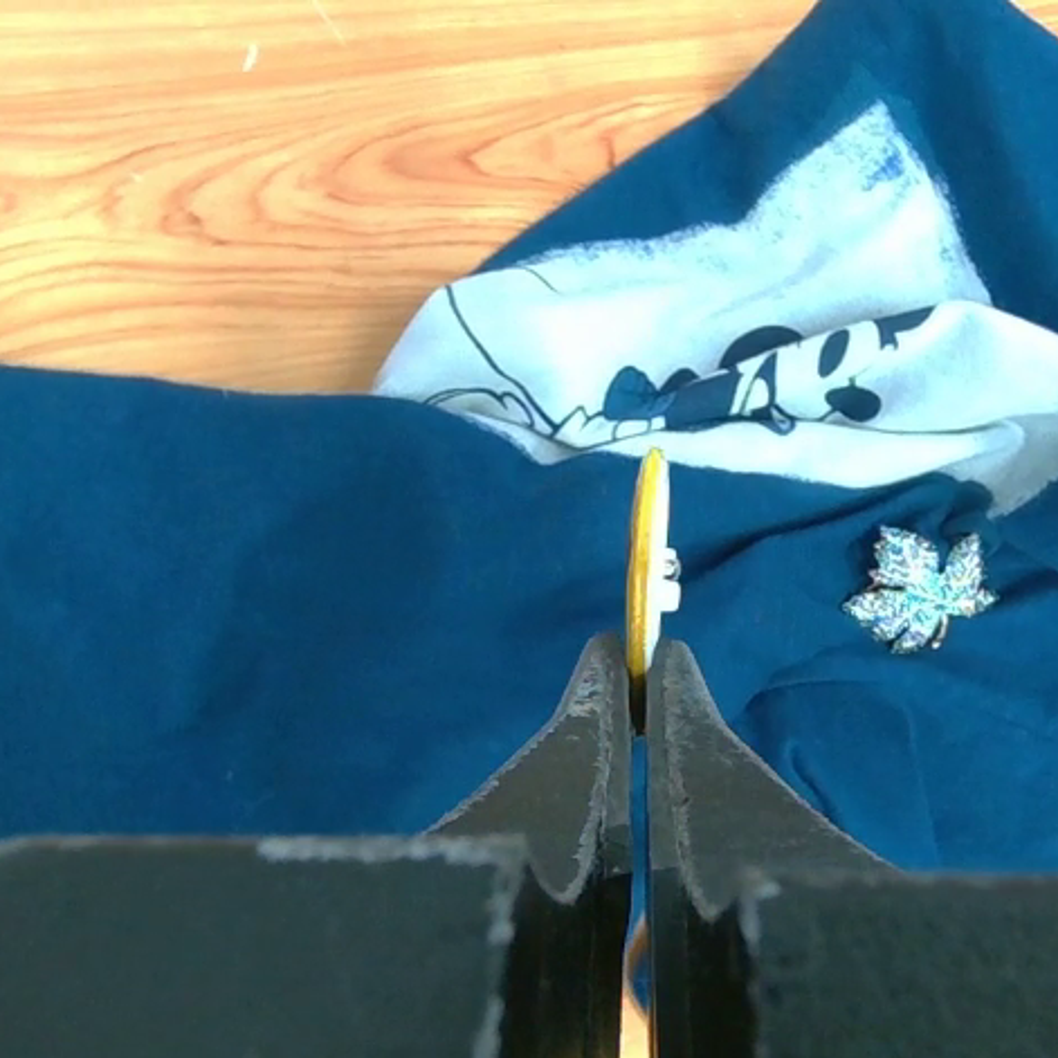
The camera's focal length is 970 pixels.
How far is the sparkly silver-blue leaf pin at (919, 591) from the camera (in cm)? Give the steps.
True size ≈ 3.8 cm
Opposite edges: (862, 587), (997, 597)
Apparent size = √((997 - 862)² + (597 - 587)²) = 135 px
Distance = focal length × true size / apparent size = 970 × 3.8 / 135 = 27.3 cm
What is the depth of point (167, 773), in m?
0.190
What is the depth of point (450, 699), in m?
0.209
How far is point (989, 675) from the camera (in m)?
0.270
